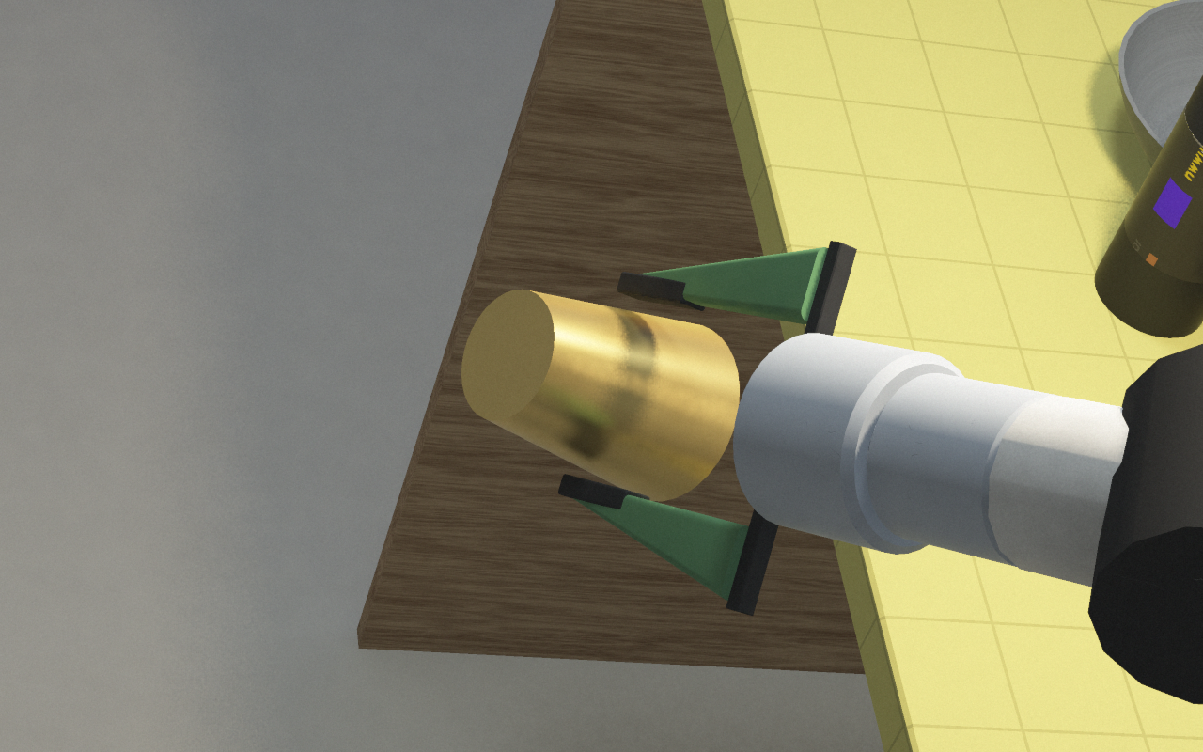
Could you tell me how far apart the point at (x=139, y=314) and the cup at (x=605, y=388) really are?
151 cm

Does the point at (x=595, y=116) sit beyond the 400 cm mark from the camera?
No

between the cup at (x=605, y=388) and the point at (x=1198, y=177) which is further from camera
The point at (x=1198, y=177)

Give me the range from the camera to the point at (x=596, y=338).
100 cm

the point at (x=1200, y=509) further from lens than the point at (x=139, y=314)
No

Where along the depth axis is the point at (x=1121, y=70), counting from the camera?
144 cm

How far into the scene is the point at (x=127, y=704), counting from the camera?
215 cm

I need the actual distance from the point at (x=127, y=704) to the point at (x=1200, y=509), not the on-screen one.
151 cm

